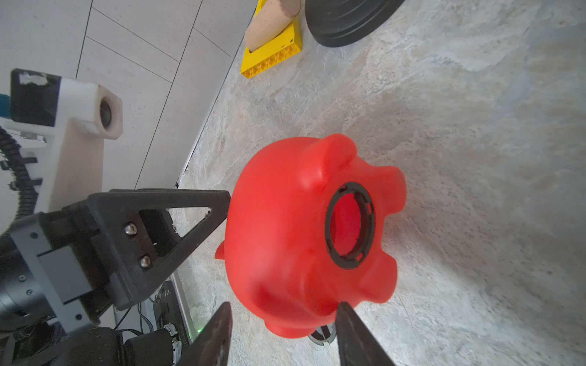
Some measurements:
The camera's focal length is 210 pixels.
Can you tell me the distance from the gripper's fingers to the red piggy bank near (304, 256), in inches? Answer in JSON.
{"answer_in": 1.1}
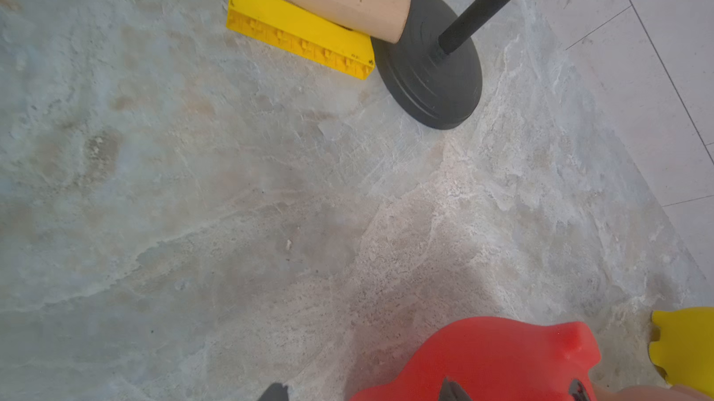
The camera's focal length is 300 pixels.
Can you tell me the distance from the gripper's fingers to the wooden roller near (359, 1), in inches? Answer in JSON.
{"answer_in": 7.9}
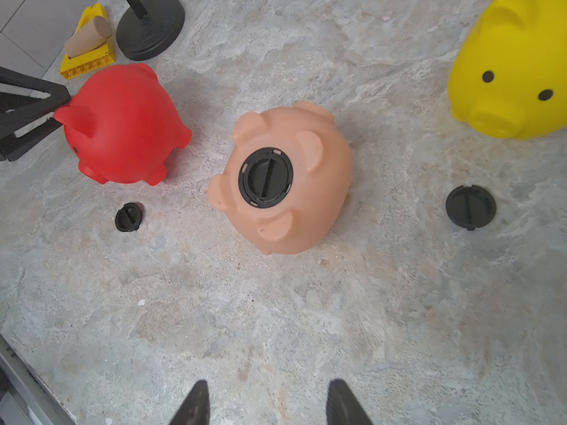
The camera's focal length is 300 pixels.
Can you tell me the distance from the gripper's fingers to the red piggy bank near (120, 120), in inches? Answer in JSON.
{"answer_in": 11.1}
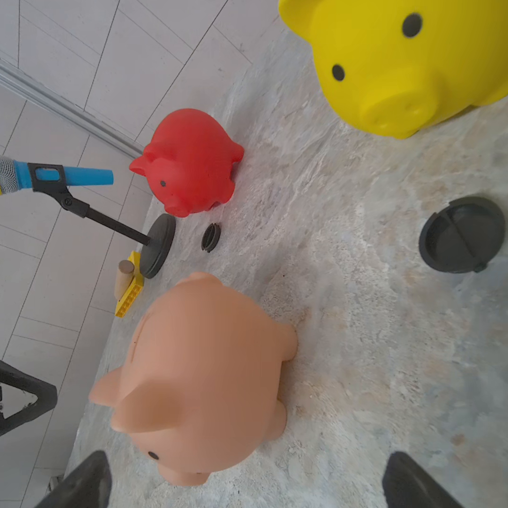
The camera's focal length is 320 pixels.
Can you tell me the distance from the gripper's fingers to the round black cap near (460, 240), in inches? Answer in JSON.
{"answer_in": 5.6}
